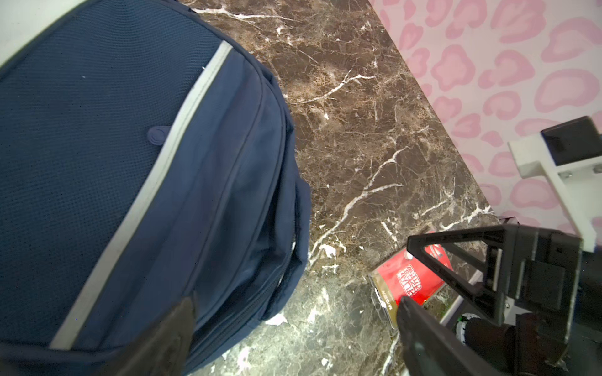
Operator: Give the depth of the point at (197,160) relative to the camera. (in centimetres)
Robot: Approximately 16.7 cm.
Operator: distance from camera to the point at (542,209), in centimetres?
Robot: About 45.2 cm from the camera.
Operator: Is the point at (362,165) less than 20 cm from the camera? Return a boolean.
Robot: false
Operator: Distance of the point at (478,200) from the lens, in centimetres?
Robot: The point at (478,200) sits about 45.8 cm away.
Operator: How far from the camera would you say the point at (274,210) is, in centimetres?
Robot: The depth is 21.2 cm.
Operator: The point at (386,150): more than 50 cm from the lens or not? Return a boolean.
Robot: false
